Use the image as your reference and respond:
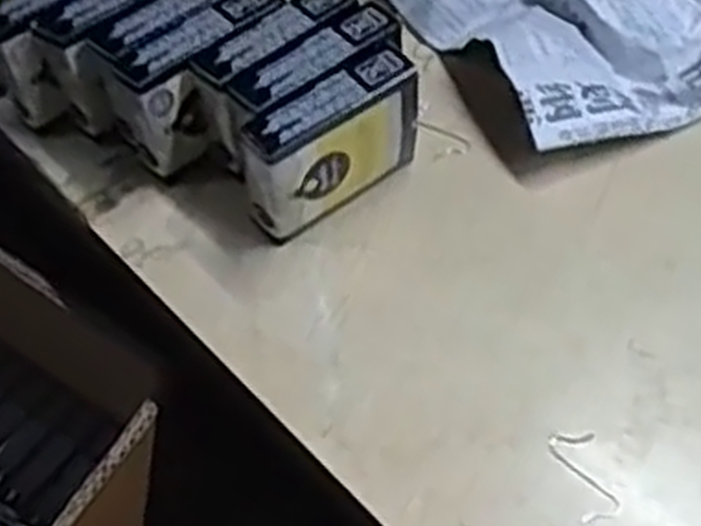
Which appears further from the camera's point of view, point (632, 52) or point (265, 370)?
point (632, 52)

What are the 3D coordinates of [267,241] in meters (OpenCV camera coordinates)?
(-0.032, -0.008, 0.447)

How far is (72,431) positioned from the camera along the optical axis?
578mm

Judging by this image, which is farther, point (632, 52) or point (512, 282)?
point (632, 52)

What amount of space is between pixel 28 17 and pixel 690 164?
0.906 feet

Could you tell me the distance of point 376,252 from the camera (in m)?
0.444

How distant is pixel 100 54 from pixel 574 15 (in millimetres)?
207

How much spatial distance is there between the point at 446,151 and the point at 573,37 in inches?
3.16

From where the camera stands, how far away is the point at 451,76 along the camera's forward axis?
0.502 m

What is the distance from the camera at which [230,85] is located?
0.431 meters

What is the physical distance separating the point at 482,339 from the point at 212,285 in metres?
0.110

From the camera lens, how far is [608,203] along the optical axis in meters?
0.447

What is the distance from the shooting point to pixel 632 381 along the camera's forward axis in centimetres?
39.3

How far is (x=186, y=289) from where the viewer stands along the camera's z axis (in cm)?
44.0

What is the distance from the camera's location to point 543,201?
1.488ft

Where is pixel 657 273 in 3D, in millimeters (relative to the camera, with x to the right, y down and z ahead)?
(121, 4, 421)

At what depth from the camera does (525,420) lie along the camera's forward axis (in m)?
0.387

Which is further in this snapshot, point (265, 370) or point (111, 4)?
point (111, 4)

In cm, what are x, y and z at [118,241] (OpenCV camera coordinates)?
(-9.3, -0.7, 45.8)

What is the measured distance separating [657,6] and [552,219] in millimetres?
119

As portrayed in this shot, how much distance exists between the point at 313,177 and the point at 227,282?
57mm
